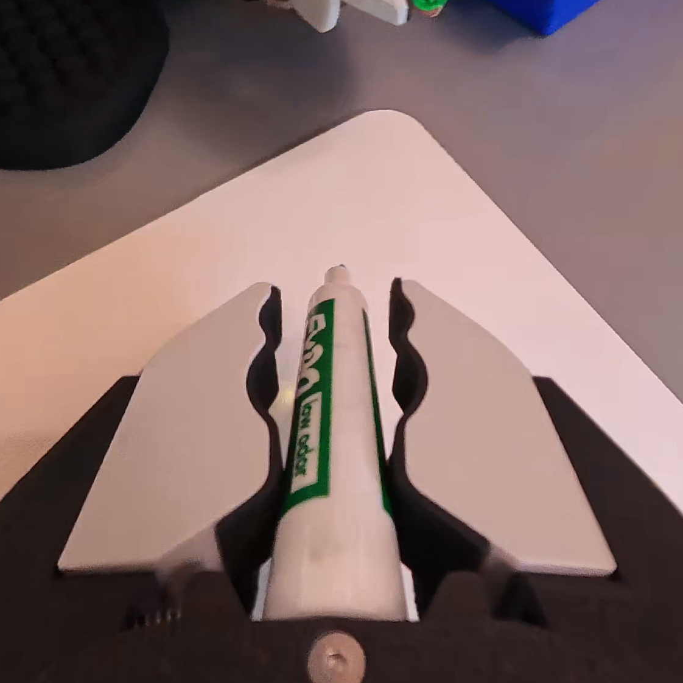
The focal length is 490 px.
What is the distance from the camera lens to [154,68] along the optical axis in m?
0.24

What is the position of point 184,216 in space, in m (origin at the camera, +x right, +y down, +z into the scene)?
(-0.071, -0.057, 0.218)

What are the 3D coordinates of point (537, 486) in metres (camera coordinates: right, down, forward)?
(0.029, 0.021, 0.074)

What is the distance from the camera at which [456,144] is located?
230 millimetres

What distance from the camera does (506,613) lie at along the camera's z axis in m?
0.07

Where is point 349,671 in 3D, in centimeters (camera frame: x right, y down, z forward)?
(0.1, 3.4, 5.3)

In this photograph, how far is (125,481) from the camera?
74 mm

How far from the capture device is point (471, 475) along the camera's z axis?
75 millimetres

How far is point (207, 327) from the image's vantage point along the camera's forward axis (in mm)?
107

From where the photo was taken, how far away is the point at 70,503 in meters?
0.07

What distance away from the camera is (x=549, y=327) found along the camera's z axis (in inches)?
7.66

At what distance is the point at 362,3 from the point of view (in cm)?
14.0
